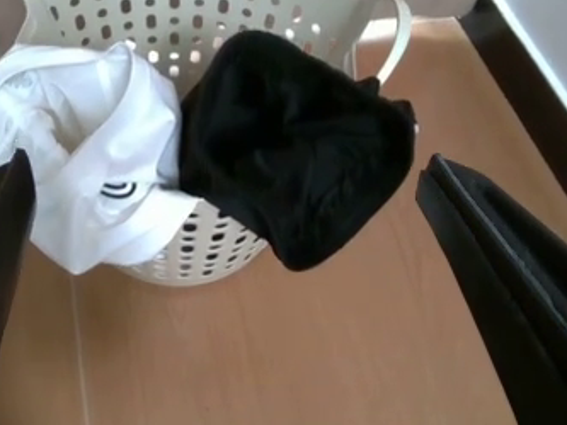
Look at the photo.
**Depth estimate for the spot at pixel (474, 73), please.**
1140 mm

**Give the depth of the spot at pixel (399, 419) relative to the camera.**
758 mm

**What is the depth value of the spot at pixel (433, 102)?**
1081 mm

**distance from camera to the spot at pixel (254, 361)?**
760 mm

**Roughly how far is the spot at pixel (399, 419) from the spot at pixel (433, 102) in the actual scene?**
587 mm

